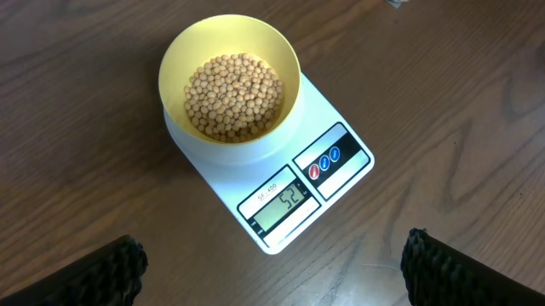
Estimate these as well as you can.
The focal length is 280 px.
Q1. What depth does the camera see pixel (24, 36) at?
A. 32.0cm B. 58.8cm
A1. A. 32.0cm

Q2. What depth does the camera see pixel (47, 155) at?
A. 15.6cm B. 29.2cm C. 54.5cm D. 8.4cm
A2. B. 29.2cm

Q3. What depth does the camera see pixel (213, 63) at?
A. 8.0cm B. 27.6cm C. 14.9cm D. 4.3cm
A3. B. 27.6cm

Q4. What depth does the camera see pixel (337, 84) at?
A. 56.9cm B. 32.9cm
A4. B. 32.9cm

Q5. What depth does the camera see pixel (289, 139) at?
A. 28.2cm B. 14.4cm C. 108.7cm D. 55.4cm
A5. A. 28.2cm

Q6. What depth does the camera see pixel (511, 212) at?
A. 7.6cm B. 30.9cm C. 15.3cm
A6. B. 30.9cm

